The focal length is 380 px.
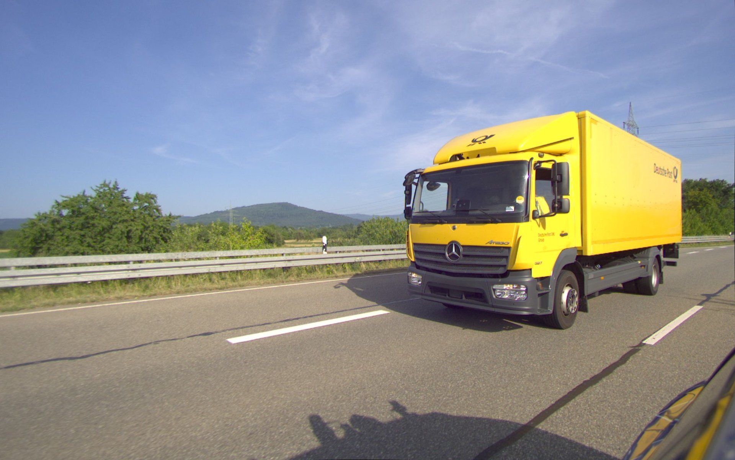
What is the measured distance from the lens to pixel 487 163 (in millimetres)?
5943

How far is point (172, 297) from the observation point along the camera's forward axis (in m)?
8.21

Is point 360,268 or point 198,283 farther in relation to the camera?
point 360,268

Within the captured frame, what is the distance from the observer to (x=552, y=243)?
18.9 feet

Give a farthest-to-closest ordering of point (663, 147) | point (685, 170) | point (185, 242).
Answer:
point (185, 242), point (685, 170), point (663, 147)

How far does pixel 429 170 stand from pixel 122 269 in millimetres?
7065

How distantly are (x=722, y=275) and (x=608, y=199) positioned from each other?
885 centimetres

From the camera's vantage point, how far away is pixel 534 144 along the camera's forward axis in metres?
5.66

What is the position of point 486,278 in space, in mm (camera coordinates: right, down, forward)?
(1830, 748, 5619)

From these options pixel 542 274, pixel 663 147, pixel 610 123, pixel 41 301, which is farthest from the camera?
pixel 663 147

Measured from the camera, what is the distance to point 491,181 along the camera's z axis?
7.31 metres

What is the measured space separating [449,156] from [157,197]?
44830mm

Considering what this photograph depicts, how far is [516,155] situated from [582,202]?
57.7 inches

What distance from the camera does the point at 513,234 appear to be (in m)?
5.37

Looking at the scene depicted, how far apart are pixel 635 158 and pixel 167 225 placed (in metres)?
43.0

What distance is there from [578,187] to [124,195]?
43.9m

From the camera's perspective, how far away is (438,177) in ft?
23.1

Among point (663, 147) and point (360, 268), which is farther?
point (360, 268)

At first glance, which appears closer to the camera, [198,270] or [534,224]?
[534,224]

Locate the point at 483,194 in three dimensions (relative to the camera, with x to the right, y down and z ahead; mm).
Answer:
(2307, -574, 7250)

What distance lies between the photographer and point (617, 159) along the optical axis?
6.89 m

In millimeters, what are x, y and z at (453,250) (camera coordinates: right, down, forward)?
(1508, 402, 6319)

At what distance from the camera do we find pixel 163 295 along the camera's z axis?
8.40 m
